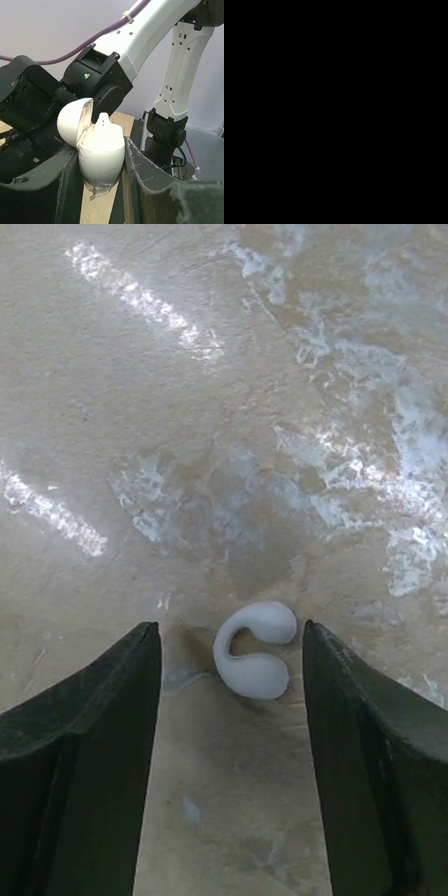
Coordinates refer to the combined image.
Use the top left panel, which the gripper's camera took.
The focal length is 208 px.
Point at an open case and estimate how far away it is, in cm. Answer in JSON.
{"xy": [101, 148], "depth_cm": 9.7}
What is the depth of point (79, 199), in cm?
10.8
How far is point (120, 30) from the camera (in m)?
0.274
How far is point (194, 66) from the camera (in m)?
0.396
